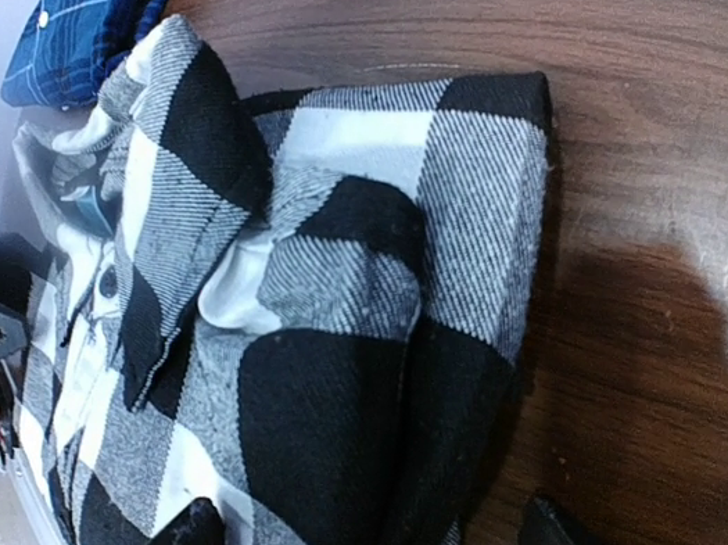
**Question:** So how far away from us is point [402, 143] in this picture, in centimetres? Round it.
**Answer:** 9

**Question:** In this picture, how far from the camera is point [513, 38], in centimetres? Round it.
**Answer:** 10

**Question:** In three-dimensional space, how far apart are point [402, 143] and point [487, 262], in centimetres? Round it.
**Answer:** 3

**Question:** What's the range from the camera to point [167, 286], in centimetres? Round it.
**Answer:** 10

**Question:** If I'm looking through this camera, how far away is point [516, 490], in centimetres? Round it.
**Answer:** 10

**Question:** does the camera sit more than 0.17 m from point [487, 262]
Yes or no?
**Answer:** no

